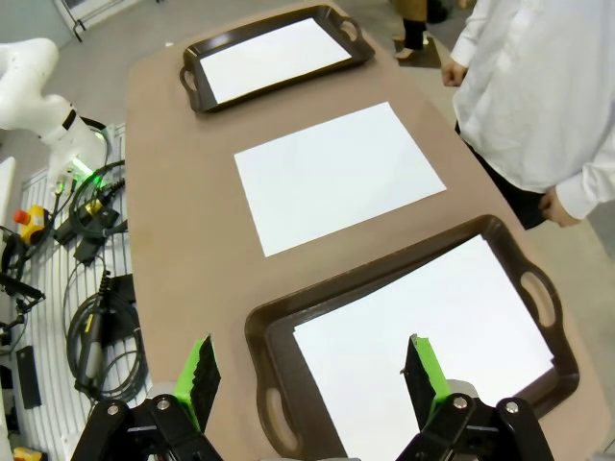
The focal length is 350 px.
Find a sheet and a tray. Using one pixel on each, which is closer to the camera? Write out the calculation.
Sheet: at (333, 175), depth: about 54.5 cm
Tray: at (282, 372), depth: about 42.0 cm
Compare the depths: 42.0 < 54.5
Answer: tray
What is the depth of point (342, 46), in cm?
69.4
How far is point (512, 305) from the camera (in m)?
0.413
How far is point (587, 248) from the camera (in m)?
1.295
